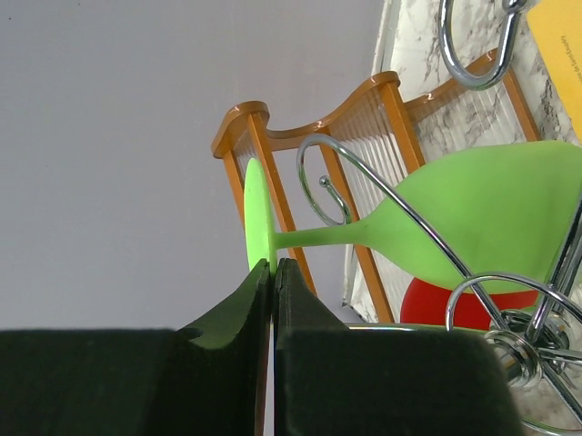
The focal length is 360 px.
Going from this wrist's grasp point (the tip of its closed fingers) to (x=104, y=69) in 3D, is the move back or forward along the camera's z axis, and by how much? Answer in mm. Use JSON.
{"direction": "forward", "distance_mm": 248}

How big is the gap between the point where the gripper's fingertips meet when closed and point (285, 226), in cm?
16.3

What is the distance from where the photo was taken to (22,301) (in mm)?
460

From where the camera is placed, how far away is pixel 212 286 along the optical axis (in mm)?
619

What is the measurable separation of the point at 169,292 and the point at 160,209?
15.2 centimetres

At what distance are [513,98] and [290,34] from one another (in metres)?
0.294

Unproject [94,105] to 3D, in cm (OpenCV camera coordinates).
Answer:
(-23.1, -13.5, 40.7)

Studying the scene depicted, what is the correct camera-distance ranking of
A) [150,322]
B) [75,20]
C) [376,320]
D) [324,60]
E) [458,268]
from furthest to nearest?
[376,320], [150,322], [324,60], [75,20], [458,268]

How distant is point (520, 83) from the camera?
0.390 meters

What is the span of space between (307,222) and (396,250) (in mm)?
496

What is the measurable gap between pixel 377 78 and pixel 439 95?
0.449 ft

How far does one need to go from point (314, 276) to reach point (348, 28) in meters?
0.462

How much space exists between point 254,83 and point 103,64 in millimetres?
188

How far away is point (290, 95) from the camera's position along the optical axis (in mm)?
533

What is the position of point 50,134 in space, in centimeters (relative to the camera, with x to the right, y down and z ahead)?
(-27.5, -9.9, 39.7)

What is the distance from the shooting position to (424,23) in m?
0.477

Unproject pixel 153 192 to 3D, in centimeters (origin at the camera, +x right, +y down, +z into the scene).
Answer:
(-19.4, -4.2, 48.9)

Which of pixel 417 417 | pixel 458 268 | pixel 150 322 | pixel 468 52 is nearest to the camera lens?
pixel 417 417

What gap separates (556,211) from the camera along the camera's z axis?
14.6 centimetres

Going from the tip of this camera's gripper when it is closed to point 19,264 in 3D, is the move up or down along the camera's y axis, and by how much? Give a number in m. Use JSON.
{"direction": "down", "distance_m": 0.034}

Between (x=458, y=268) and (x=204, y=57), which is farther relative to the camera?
(x=204, y=57)

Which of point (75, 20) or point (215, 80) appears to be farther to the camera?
point (215, 80)

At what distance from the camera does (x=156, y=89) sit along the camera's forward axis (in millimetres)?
434

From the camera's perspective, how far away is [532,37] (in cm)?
37.0

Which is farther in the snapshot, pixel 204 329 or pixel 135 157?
pixel 135 157

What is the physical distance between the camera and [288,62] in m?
0.507

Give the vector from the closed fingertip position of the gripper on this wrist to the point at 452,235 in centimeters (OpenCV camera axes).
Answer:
(7.5, -1.3, 0.2)
